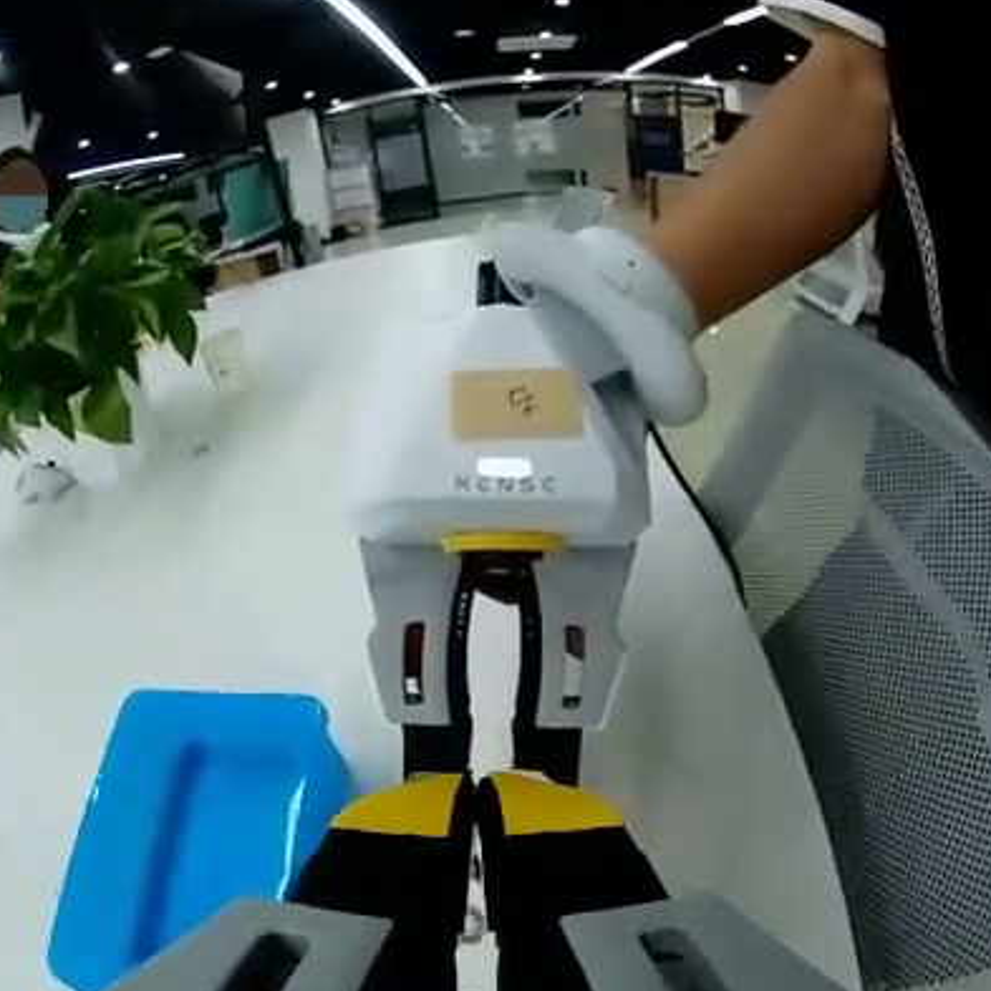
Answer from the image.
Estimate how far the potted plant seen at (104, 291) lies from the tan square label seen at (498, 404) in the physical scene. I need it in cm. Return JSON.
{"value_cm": 51.9}

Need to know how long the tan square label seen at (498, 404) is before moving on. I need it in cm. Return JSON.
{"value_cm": 2.5}

